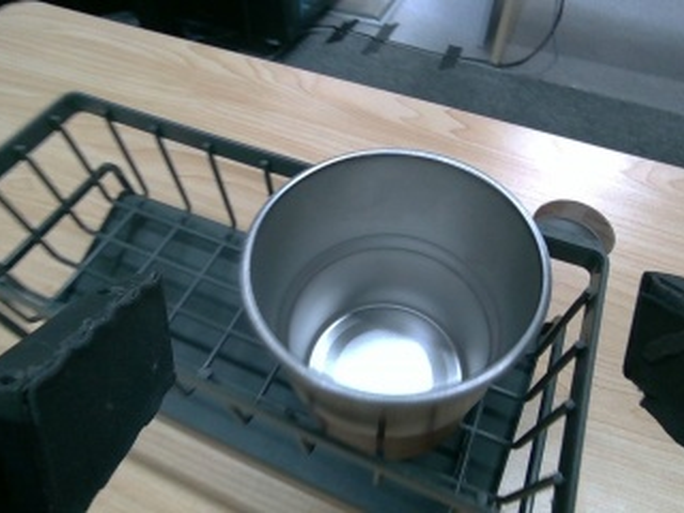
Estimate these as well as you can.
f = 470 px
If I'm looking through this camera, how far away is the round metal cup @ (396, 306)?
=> 19.2 cm.
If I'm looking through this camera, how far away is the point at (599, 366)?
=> 23.2 cm.
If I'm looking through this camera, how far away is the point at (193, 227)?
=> 24.4 cm.
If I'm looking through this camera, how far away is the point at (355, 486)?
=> 19.3 cm.
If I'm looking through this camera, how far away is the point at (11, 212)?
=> 19.8 cm.
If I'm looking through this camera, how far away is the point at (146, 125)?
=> 20.1 cm.
